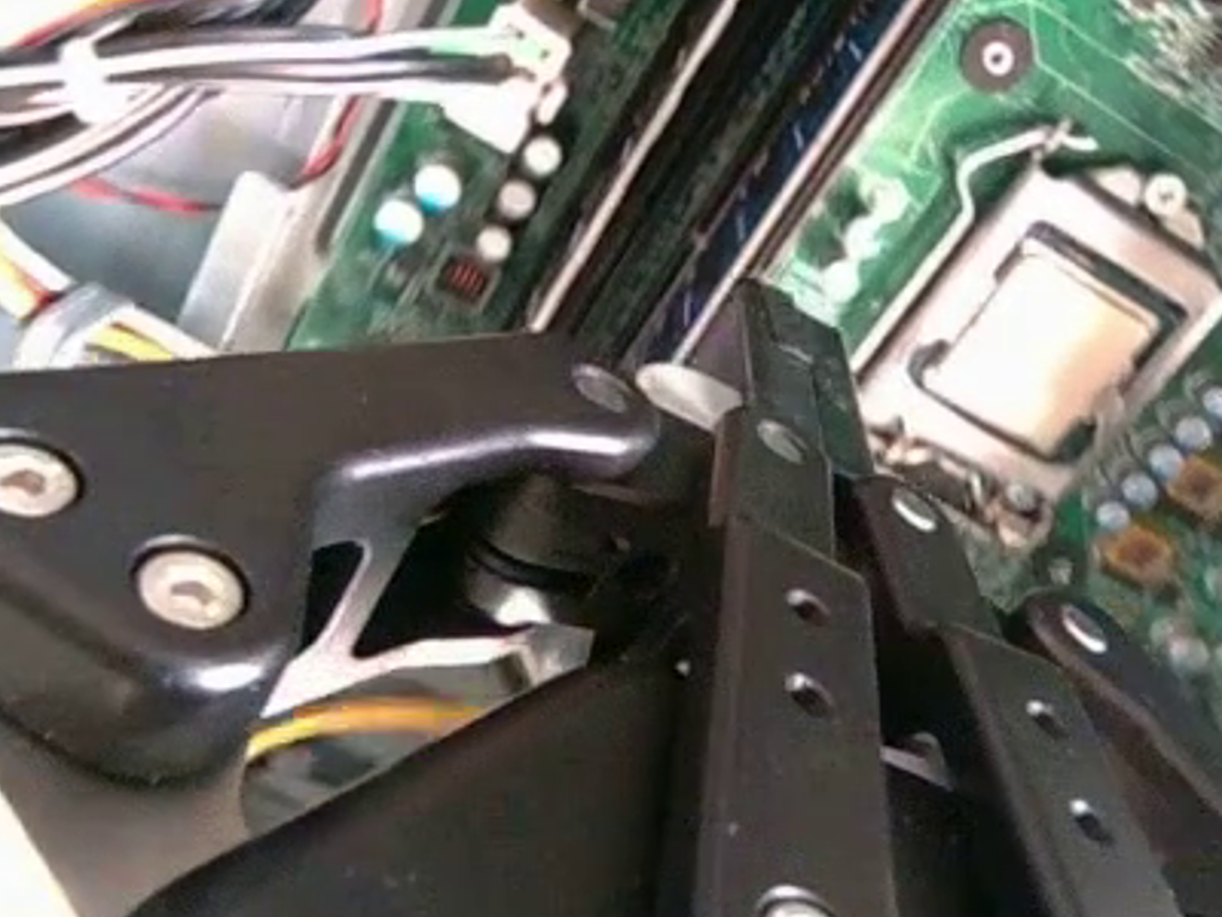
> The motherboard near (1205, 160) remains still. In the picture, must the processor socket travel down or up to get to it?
up
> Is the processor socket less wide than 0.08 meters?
Yes
